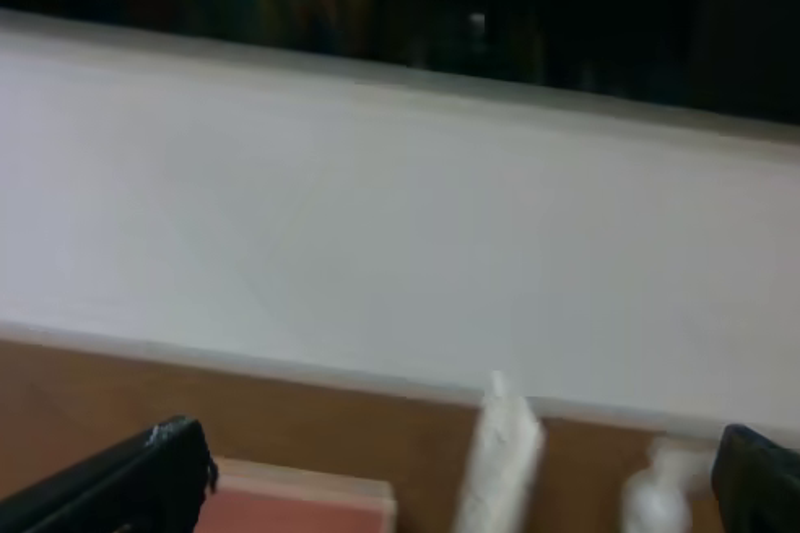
Prompt: how far left right up down to get on the bottle
A rough figure will do.
Response: 15 cm right, 24 cm down.

Prompt: Work out how much the end effector should move sideways and vertically to point at the tube. A rough figure will do.
Response: 3 cm right, 21 cm down.

Prompt: If we only count the gripper's forward direction, how far is the bottle from the fingertips? A rough figure will do.
Response: Roughly 21 cm.

Prompt: Moving forward 8.6 cm along where it's aimed, does the hand stay short of the tube?
Response: Yes.

